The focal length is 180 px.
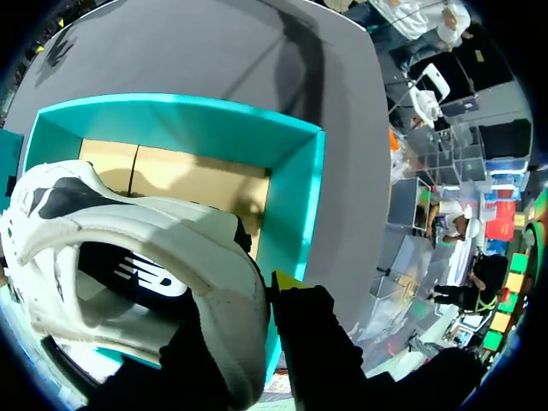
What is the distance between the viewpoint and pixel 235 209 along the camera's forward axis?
261 mm

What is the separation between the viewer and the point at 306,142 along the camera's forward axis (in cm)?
16.1

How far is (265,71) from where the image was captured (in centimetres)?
26.7

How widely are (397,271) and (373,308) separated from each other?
75.6 cm

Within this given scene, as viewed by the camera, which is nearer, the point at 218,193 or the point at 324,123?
the point at 218,193

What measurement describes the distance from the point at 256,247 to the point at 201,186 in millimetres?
121

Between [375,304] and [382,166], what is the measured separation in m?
1.20

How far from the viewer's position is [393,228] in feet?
4.63

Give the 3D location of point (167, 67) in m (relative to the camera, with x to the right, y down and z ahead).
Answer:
(-0.184, -0.252, 0.221)

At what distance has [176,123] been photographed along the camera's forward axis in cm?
14.9

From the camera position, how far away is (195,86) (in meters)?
0.24

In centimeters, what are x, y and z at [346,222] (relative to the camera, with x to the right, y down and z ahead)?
(14.7, 3.3, 31.6)

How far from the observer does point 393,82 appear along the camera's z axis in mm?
1444

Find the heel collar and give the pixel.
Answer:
(129, 248)

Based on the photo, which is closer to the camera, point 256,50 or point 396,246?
point 256,50

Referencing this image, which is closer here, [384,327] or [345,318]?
[345,318]

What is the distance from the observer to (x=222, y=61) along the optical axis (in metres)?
0.25

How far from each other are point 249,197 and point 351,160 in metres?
0.21
